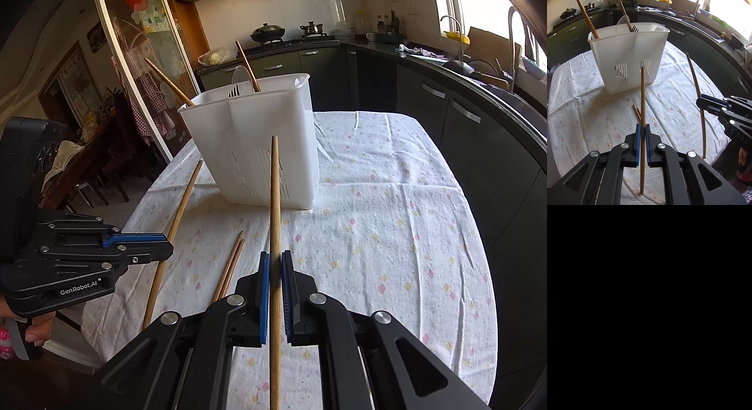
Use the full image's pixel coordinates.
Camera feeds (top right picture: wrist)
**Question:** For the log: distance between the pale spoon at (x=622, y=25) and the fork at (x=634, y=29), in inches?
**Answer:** Around 1 inch, point to point.

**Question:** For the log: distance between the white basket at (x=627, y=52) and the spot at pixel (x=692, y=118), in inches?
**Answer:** Around 9 inches, point to point.

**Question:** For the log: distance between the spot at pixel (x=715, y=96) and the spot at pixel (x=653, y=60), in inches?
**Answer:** Around 10 inches, point to point.

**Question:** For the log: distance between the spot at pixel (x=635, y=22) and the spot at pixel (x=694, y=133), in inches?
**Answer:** Around 45 inches, point to point.

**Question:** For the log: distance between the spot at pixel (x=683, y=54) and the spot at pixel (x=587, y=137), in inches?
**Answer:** Around 19 inches, point to point.

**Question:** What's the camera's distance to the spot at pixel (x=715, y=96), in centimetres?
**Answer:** 29 centimetres.

